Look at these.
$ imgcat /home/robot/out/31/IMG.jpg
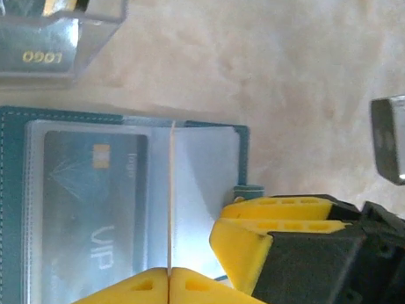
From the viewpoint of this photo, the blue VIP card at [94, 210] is 15.2 cm away.
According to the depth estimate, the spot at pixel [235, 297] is 7.4 cm from the camera.
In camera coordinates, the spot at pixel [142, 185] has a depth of 17.1 cm.
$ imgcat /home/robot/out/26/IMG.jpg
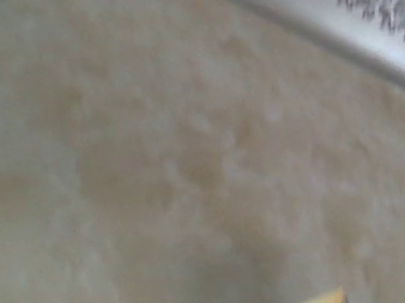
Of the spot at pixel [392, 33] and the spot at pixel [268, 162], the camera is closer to the spot at pixel [268, 162].
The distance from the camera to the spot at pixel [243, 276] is 33.4 cm.
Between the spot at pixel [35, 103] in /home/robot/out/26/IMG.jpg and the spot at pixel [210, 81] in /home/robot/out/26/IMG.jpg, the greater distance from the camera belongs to the spot at pixel [210, 81] in /home/robot/out/26/IMG.jpg.
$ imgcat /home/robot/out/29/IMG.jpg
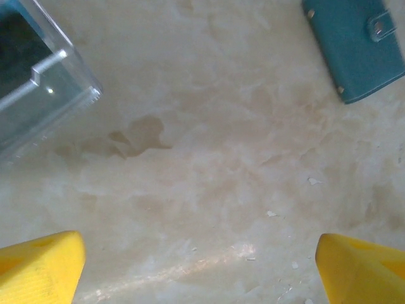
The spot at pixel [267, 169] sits 21.4 cm from the camera.
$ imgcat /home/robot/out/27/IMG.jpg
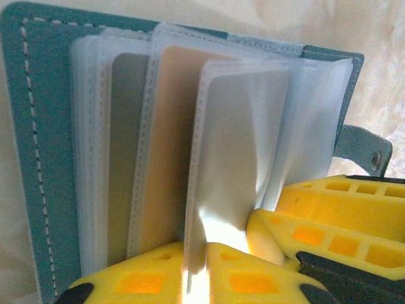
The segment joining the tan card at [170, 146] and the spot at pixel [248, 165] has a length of 3.8 cm.
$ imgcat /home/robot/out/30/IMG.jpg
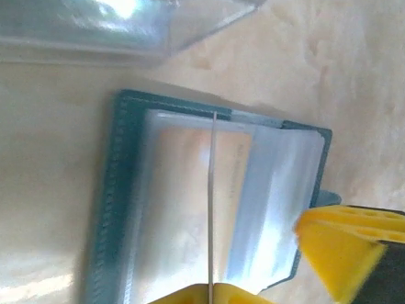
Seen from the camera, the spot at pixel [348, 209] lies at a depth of 20.2 cm.
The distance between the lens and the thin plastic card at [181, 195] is 14.1 cm.
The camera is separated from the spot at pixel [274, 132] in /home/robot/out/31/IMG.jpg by 27.1 cm.
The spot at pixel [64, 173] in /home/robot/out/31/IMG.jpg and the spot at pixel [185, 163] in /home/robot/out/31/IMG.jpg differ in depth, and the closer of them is the spot at pixel [64, 173] in /home/robot/out/31/IMG.jpg.
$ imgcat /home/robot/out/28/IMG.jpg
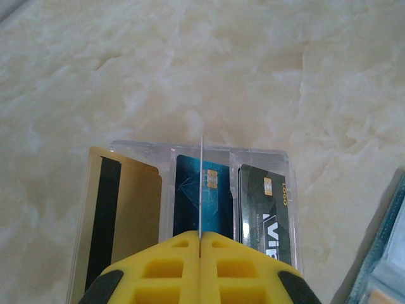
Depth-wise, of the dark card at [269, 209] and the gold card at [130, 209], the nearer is the gold card.
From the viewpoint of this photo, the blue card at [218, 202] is 14.6 cm away.
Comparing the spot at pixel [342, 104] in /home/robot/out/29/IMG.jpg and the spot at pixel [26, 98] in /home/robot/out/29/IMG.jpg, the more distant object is the spot at pixel [342, 104] in /home/robot/out/29/IMG.jpg.
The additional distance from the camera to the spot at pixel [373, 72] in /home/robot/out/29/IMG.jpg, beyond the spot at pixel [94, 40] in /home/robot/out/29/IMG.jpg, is 5.2 cm.
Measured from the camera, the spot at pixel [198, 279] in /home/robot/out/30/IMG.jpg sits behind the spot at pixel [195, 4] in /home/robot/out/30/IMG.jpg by 2.1 cm.
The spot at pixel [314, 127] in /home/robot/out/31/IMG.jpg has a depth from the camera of 31.5 cm.
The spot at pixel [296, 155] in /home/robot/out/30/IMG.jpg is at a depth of 20.0 cm.
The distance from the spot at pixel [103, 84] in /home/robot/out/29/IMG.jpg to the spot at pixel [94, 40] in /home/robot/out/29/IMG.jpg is 3.1 cm.
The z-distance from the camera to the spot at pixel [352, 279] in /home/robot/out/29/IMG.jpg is 7.4 cm.
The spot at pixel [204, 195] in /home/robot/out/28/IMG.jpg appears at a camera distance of 14.2 cm.
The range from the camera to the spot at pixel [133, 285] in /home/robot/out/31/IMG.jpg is 7.8 cm.
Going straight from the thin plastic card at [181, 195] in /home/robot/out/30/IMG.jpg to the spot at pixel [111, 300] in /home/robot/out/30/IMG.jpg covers 4.6 cm.
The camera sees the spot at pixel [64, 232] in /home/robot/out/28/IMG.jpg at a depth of 18.5 cm.
